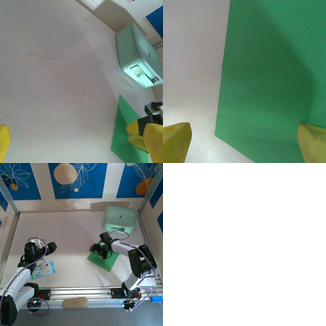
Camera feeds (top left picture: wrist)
What is the current distance between the fingertips and the sheet at x=123, y=135 in cm? A rough figure will do. Write numbers in words.
=> Thirty-four centimetres.
